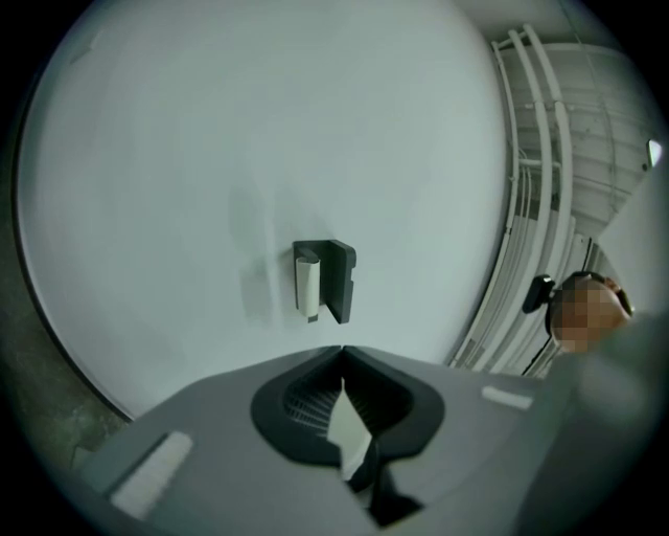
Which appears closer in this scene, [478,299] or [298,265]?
[298,265]

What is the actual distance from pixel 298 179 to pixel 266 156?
0.247ft

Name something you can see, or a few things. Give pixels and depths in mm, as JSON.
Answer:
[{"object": "holder", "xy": [338, 277], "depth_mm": 316}, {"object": "old roll", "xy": [306, 289], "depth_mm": 271}]

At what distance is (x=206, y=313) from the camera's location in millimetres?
276

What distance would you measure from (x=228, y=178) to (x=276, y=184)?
3.53 inches

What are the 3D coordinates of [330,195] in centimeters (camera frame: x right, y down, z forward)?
(-1.0, -15.3, 31.5)

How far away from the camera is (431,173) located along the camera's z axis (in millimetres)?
405

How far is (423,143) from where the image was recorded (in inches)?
14.26

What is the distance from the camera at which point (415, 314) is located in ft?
1.918

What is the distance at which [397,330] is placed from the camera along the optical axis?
0.563 metres

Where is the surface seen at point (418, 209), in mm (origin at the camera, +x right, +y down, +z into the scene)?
(247, -172, 422)

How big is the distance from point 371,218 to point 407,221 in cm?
12.4

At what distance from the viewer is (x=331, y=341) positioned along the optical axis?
432 mm

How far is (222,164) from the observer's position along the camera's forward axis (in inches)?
8.49

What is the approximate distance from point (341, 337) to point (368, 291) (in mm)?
158

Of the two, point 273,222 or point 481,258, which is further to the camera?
point 481,258

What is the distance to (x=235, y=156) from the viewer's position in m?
0.221
